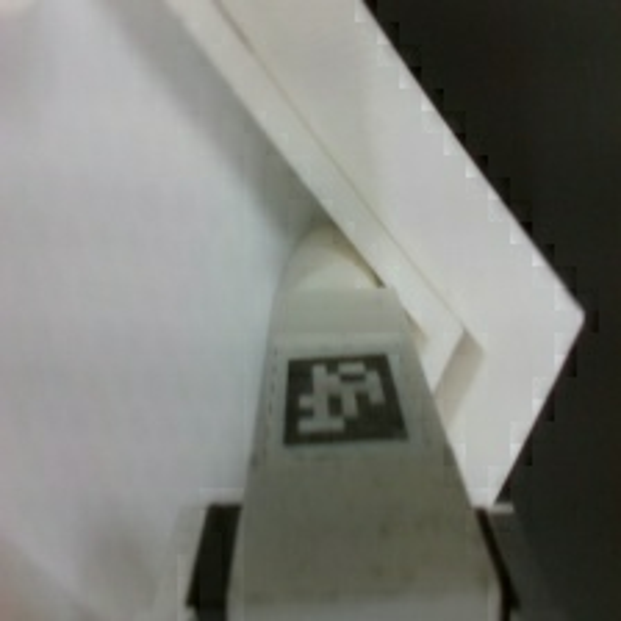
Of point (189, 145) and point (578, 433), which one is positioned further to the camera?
point (578, 433)

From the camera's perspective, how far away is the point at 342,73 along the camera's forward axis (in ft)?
0.350

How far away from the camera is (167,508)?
15.8 cm

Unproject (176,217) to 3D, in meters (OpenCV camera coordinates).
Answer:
(-0.044, -0.016, 0.140)

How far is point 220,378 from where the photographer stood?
0.492ft

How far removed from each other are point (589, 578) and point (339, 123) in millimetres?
146

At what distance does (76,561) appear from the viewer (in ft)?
0.529

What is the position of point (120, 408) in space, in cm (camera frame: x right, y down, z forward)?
(-6.7, 2.0, 15.1)

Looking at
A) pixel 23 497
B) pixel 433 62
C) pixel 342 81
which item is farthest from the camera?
pixel 23 497

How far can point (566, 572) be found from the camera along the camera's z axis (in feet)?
0.558

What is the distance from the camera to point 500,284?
0.388 ft

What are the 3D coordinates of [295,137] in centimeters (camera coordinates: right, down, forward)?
(-0.5, -2.4, 11.0)

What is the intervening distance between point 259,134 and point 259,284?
27 millimetres

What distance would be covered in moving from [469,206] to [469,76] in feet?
0.115

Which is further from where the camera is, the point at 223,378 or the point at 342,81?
the point at 223,378

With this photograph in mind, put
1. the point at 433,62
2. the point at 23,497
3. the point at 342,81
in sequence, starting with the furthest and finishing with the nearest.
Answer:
1. the point at 23,497
2. the point at 433,62
3. the point at 342,81

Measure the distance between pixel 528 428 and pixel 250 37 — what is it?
0.097 m

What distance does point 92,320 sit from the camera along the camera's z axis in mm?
145

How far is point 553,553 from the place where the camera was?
0.168 meters

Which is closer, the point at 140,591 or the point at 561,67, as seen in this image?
the point at 561,67

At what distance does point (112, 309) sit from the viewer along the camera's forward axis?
14.4cm

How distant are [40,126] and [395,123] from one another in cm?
10.6

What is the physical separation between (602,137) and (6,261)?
0.193 metres
